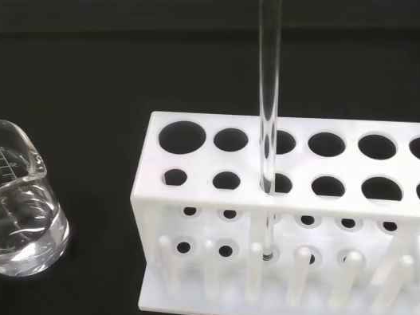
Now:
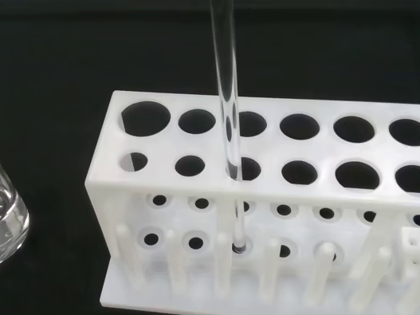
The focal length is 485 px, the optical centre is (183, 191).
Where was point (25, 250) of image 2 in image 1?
[67, 257]
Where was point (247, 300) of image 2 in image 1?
[276, 304]
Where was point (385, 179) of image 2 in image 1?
[406, 192]
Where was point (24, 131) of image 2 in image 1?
[59, 146]
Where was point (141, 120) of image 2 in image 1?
[176, 138]
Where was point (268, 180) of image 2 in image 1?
[299, 194]
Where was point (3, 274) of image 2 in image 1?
[47, 281]
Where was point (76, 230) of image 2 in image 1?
[113, 239]
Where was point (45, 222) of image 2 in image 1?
[83, 232]
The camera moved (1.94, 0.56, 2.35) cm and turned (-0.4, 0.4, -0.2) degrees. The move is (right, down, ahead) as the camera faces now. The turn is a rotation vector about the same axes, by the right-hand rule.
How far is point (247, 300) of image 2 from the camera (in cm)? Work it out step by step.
In image 1: (276, 304)
Lens distortion: small
Without the rotation = (276, 304) rotated by (0.4, -0.4, 0.2) degrees = (272, 301)
Shift in x = 272 - 247 = 25 px
Pixels from centre = 272 - 183 = 89 px
Depth = (focal length × move right - pixels from centre × move ahead) / shift = (485 × 1.94 - 89 × 2.35) / 25 = (940.9 - 209.15) / 25 = 731.75 / 25 = 29.3 cm
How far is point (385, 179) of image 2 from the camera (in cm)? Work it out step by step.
In image 1: (406, 192)
Lens distortion: small
Without the rotation = (406, 192) rotated by (0.4, -0.4, 0.2) degrees = (402, 189)
Shift in x = 402 - 385 = 17 px
Pixels from centre = 402 - 183 = 219 px
Depth = (focal length × move right - pixels from centre × move ahead) / shift = (485 × 1.94 - 219 × 2.35) / 17 = (940.9 - 514.65) / 17 = 426.25 / 17 = 25.1 cm
